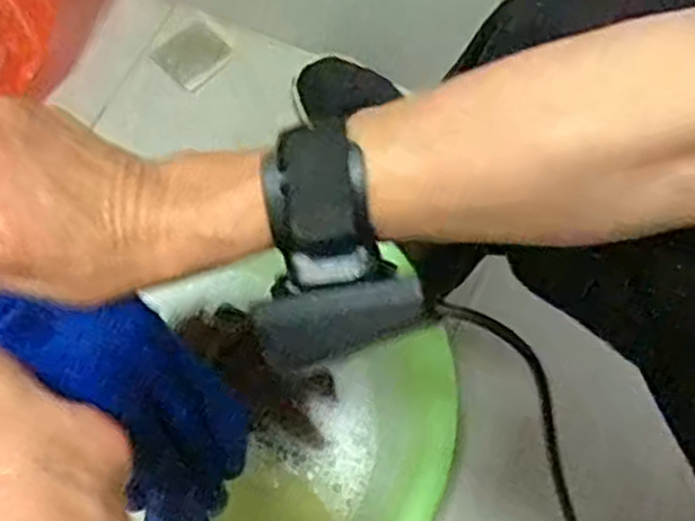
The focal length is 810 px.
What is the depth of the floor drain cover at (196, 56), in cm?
81.3
